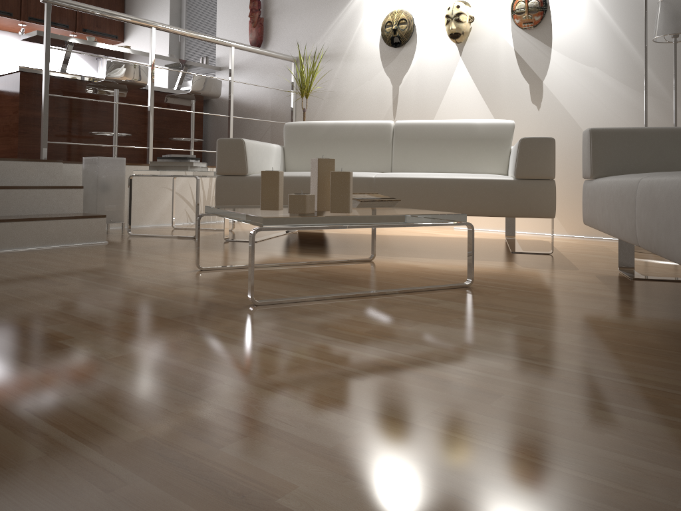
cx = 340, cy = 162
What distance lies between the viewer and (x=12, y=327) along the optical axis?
138 centimetres

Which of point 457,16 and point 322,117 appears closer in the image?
point 457,16

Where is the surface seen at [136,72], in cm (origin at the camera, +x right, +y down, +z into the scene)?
(-171, -75, 487)

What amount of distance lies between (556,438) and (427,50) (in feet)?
13.1

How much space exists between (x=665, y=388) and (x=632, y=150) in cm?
138

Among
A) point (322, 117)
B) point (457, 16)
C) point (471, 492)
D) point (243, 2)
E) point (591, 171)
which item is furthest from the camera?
point (243, 2)

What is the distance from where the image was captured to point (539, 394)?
3.26ft

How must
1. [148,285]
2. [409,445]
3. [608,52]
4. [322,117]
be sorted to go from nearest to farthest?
1. [409,445]
2. [148,285]
3. [608,52]
4. [322,117]

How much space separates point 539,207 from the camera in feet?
9.16

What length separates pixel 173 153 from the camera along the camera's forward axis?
19.3ft

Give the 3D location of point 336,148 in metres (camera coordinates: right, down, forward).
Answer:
(-0.03, -0.09, 3.68)

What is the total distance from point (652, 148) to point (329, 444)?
1894mm

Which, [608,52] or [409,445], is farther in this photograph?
[608,52]

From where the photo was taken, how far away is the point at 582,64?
384 centimetres

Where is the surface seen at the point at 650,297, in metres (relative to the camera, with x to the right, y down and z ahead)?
(0.98, 0.43, 1.84)

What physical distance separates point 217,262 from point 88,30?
18.1ft

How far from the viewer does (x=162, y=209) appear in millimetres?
4291

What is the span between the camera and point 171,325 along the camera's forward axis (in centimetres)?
142

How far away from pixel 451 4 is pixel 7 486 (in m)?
4.18

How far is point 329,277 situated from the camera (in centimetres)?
213

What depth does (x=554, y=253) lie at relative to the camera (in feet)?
9.71

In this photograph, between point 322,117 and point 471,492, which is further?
point 322,117

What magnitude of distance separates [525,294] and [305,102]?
3.74 m
